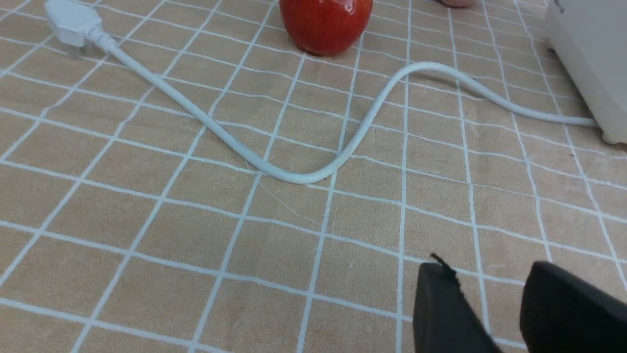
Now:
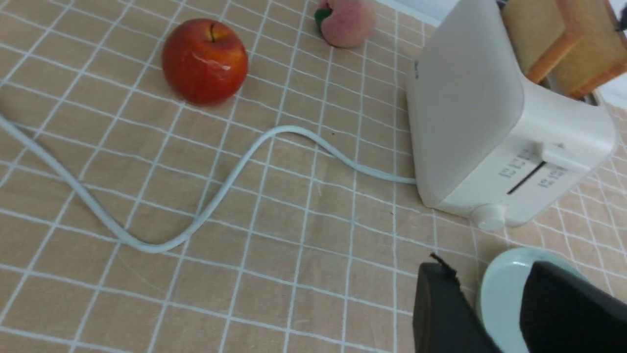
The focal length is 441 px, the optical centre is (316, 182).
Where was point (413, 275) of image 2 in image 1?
[624, 221]
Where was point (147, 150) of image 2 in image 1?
[275, 92]
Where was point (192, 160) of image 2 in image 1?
[324, 102]
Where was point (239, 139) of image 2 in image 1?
[369, 85]
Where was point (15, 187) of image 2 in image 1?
[143, 120]
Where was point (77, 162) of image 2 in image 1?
[205, 101]
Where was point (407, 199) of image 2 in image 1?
[586, 141]
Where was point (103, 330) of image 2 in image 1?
[254, 261]
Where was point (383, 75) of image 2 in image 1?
[512, 30]
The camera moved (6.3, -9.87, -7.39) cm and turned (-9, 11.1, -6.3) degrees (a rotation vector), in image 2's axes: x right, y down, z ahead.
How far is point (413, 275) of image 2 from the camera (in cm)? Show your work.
Same point in image 1: (624, 221)
Lens distortion: small
With the camera's turn undone = (624, 221) rotated by (9, -11.1, 6.3) degrees = (508, 177)
Disparity in y = 177 - 275 = -98 px
Pixels from centre = 177 - 182 = -5 px
Depth = (focal length * move down - pixels from centre * move ahead) / disparity = (441 * (-9.87) - (-5) * (-7.39)) / (-98) = (-4352.67 - 36.95) / (-98) = -4389.62 / (-98) = 44.8 cm
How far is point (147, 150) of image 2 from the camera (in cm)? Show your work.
Same point in image 1: (275, 92)
Lens distortion: small
With the camera's turn undone = (275, 92) rotated by (9, -11.1, 6.3) degrees = (197, 3)
Disparity in y = 3 - 150 = -147 px
Pixels from centre = 3 - 182 = -179 px
Depth = (focal length * move down - pixels from centre * move ahead) / disparity = (441 * (-9.87) - (-179) * (-7.39)) / (-147) = (-4352.67 - 1322.81) / (-147) = -5675.48 / (-147) = 38.6 cm
